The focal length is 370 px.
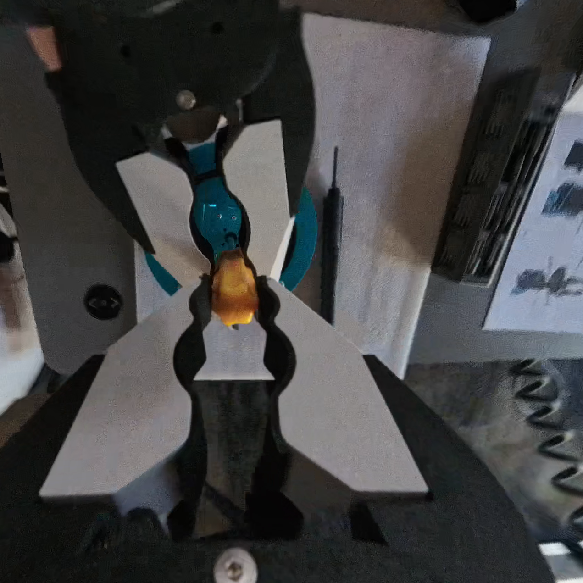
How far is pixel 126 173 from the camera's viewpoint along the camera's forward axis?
139mm

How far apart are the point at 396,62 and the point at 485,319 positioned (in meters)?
0.27

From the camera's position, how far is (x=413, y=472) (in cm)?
6.9

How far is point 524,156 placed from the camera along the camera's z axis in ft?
1.09

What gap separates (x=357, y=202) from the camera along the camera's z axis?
346 millimetres

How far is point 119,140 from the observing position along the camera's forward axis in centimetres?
13.3

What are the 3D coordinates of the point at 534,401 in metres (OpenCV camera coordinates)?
(0.331, 0.156, 0.560)

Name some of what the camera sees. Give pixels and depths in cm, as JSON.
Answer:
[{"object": "blue curved plate", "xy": [303, 241], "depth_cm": 26.6}, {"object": "white foam sheet", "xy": [373, 160], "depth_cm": 33.8}, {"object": "amber handle", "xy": [232, 294], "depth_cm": 13.3}]

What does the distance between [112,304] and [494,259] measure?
345 mm

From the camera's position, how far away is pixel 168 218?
15.3cm

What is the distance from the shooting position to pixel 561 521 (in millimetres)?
1775

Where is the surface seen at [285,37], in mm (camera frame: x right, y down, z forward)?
(-4, -85, 132)

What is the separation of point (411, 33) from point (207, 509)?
4.931 ft

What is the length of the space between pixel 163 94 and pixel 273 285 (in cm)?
7.6

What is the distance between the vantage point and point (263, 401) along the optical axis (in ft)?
4.06
